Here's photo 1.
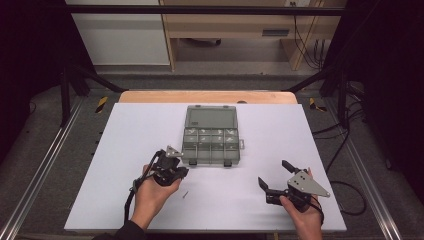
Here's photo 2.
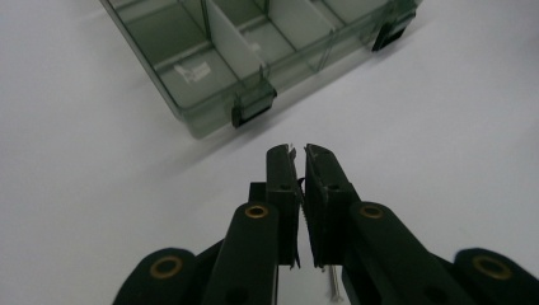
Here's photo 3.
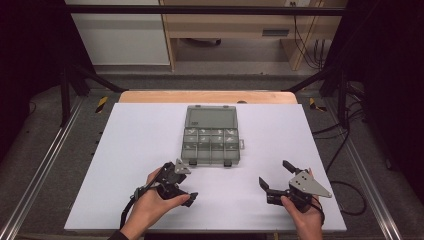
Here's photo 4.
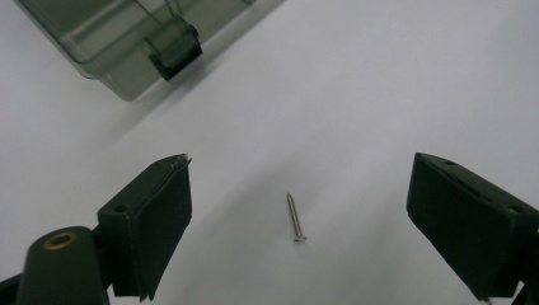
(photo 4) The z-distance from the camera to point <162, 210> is 78 millimeters.
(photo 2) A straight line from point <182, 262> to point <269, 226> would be 22 millimeters long.
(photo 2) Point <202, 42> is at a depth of 283 millimeters.
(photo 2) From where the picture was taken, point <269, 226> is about 70 millimeters away.
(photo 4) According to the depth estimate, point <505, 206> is 61 millimeters from the camera.
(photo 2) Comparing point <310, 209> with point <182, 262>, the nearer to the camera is point <182, 262>.
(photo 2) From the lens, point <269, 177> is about 91 millimeters away.
